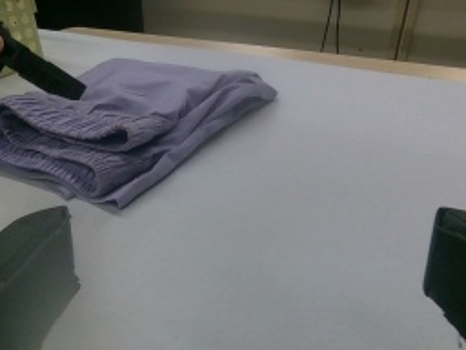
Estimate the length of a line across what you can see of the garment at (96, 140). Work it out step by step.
Real size ≈ 20.9 cm
Edge pixels: (6, 173), (261, 80)
Apparent size = √((261 − 6)² + (173 − 80)²) = 271 px
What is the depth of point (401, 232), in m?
0.209
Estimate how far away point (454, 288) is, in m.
0.088
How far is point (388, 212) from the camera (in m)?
0.222
